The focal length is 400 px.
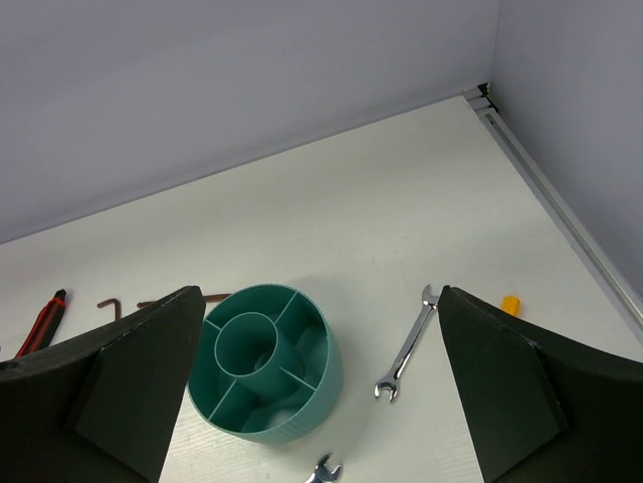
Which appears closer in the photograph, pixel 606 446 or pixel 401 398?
pixel 606 446

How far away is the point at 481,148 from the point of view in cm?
57.6

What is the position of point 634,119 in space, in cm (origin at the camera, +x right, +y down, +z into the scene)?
(31.8, -12.1, 39.4)

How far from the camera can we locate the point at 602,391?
6.1 centimetres

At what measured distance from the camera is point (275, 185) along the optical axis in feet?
2.08

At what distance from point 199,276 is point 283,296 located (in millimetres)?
196

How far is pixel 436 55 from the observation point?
0.61 m

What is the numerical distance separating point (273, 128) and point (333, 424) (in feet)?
1.51

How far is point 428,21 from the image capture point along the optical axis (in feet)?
1.87

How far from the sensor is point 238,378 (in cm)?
34.8

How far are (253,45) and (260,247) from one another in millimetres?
282

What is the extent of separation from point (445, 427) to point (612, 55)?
41.0cm

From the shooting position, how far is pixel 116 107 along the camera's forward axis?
0.58 meters

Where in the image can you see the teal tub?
(290, 418)

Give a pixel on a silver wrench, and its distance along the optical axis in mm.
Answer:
(407, 347), 439 mm

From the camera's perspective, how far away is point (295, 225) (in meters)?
0.58

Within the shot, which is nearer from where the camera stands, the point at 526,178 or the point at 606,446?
the point at 606,446

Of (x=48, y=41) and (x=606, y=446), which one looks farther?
(x=48, y=41)

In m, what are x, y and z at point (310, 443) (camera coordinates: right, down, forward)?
(-0.007, 0.211, 0.409)
